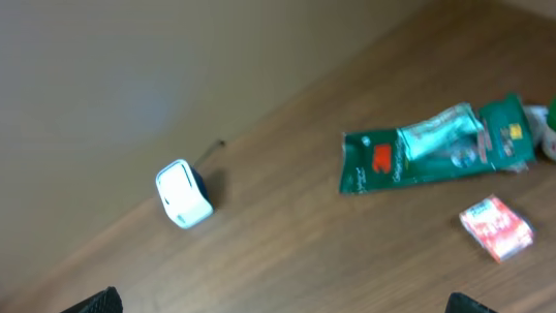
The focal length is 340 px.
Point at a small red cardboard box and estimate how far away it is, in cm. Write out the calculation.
Pixel: (497, 227)
Opposite edges: (480, 244), (513, 211)
Size in pixels = sqrt((513 - 480)**2 + (244 - 211)**2) = 47 px
Actual size ~ 6.0 cm
Depth = focal length * actual size / size in pixels = 340 * 6.0 / 47 = 43.4 cm
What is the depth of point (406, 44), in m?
0.754
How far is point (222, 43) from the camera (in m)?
0.702
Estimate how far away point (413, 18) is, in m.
0.792
